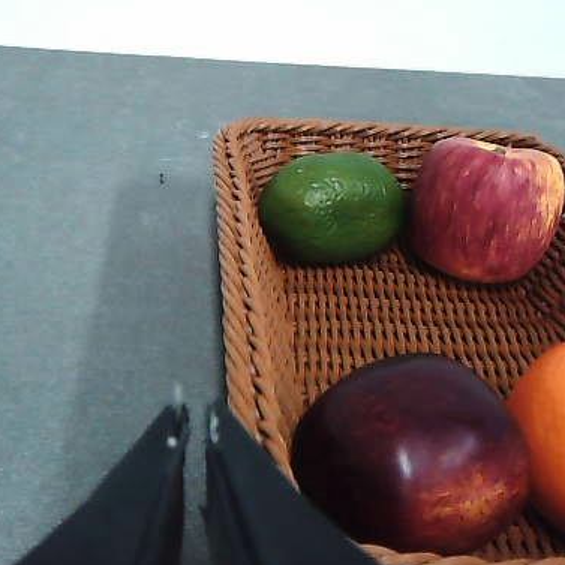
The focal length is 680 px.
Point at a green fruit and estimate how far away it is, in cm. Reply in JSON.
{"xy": [333, 207], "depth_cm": 33.7}
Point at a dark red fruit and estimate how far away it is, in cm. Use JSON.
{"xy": [411, 450], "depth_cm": 19.1}
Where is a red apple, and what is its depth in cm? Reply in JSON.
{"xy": [486, 207], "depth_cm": 32.3}
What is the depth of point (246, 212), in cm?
30.1
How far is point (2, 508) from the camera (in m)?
0.242
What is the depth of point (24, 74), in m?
0.646
